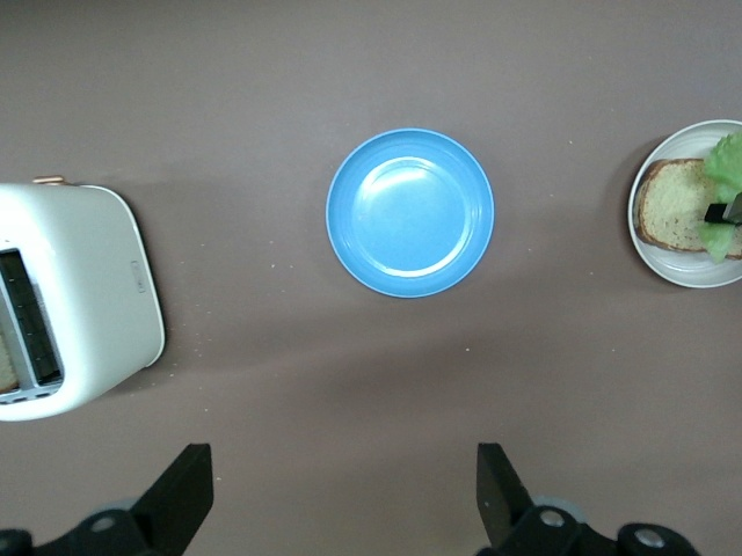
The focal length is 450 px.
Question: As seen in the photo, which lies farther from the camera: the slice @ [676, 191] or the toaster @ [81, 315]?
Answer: the slice

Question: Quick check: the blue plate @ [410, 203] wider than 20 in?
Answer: no

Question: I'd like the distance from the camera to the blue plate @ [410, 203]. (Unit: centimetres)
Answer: 54.5 cm

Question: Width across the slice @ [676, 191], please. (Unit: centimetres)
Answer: 8.2 cm

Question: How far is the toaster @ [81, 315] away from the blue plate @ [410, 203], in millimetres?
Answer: 366 mm

